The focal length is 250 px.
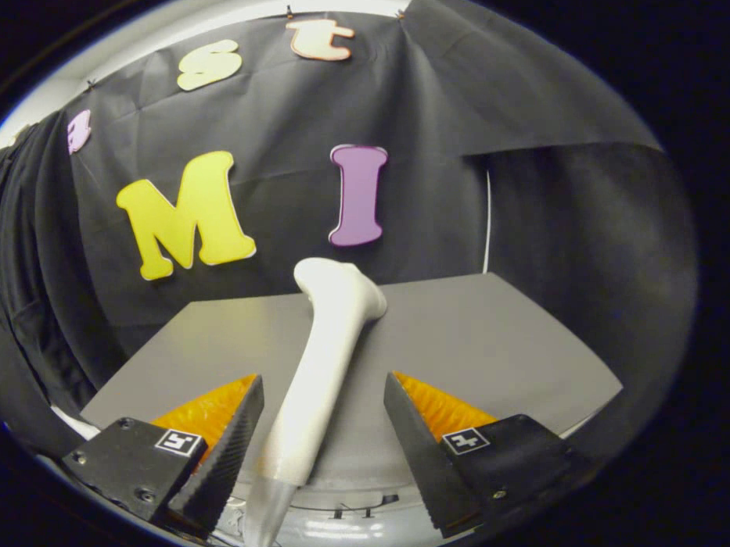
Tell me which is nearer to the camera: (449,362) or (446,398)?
(446,398)

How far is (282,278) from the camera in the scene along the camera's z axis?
634 mm

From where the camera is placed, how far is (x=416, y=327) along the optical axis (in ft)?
0.716

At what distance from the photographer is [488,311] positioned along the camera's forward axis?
8.69 inches

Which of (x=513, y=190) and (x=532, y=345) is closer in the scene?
(x=532, y=345)

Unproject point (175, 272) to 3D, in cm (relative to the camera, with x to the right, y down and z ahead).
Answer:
(-49.9, -0.8, 53.3)

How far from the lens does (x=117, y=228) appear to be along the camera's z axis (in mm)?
431

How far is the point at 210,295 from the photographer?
0.587 meters

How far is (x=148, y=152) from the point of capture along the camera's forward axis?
395 millimetres

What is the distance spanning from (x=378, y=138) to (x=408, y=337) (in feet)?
1.794

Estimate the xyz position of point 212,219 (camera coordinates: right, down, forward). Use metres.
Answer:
(-0.365, -0.155, 0.520)

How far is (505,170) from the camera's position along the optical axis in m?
0.439

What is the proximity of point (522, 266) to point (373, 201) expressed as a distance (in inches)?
15.56

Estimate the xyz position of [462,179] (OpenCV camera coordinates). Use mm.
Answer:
(237, -253, 526)

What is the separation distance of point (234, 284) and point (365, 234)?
37.8 cm

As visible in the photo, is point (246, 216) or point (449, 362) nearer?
point (449, 362)

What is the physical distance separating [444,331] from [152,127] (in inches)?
32.89

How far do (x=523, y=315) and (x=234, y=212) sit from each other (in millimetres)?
608

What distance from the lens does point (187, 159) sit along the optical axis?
0.443m

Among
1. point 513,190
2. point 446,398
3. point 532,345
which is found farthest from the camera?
point 513,190

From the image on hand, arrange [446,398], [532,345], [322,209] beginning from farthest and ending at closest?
[322,209], [532,345], [446,398]

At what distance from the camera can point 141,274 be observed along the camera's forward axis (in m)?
0.500

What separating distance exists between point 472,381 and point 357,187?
1.813 feet
